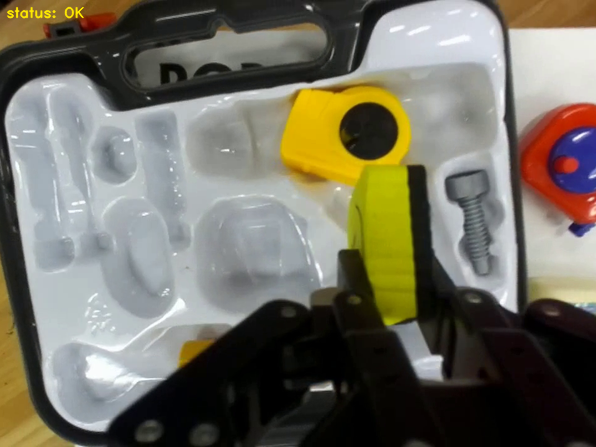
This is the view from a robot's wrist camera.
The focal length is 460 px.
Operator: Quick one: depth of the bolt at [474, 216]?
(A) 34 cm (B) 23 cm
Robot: (B)
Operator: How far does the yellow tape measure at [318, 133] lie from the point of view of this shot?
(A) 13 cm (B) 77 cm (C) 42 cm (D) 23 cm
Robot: (D)
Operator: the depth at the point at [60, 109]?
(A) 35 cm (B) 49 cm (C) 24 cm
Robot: (C)
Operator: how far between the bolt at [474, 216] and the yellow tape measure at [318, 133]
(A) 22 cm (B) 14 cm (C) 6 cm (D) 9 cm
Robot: (D)
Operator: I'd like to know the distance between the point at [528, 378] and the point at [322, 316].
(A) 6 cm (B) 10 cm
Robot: (A)
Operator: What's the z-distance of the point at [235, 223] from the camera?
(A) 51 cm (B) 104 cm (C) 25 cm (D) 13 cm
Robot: (C)
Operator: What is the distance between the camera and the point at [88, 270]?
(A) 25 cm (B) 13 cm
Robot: (A)
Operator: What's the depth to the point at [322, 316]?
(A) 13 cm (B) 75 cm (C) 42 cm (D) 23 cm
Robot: (A)
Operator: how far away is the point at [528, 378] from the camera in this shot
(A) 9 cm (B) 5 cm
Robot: (A)
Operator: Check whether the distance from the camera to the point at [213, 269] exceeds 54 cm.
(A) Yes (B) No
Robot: (B)
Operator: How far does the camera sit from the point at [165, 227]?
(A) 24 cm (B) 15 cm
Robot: (A)
